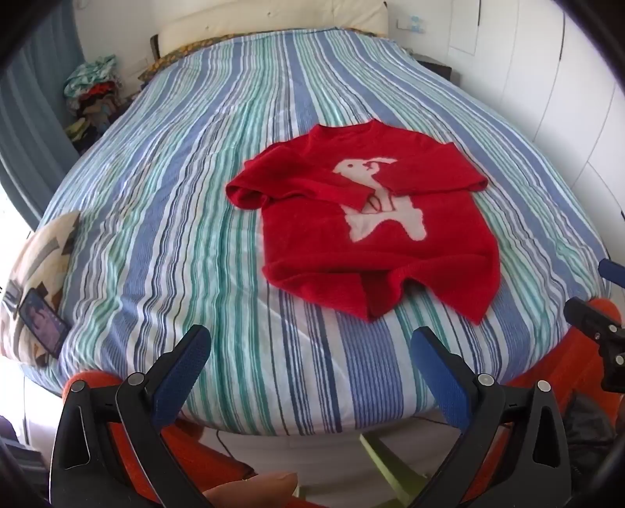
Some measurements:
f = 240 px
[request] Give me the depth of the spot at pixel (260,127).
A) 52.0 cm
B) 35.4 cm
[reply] A
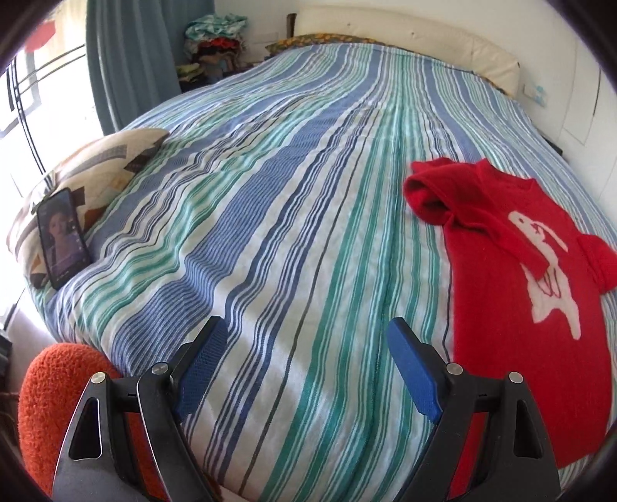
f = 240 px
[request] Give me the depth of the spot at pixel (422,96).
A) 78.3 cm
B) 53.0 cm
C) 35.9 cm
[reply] A
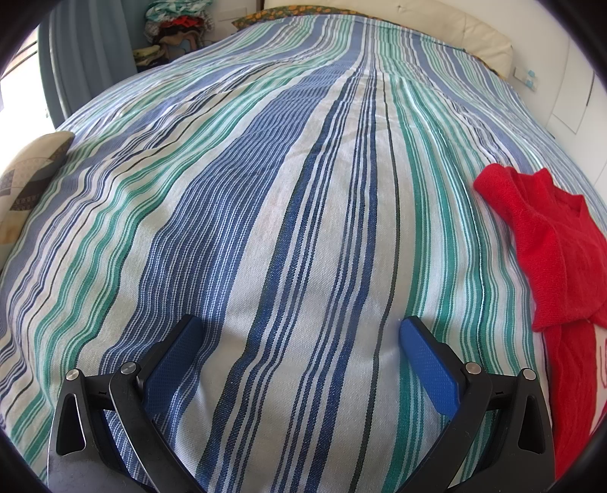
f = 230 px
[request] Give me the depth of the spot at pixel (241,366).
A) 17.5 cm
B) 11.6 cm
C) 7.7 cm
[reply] C
